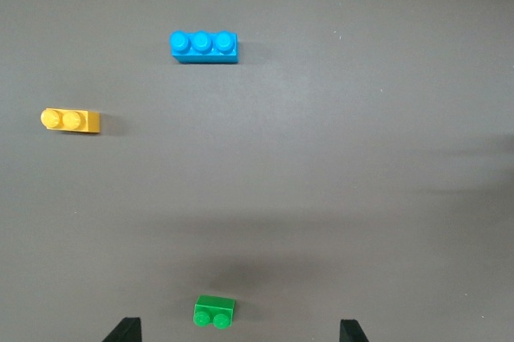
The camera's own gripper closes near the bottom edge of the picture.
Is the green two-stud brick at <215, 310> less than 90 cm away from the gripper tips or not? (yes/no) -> yes
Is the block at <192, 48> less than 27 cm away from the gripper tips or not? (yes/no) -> no
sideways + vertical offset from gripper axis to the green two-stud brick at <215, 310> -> 6.8 cm left; 14.9 cm down
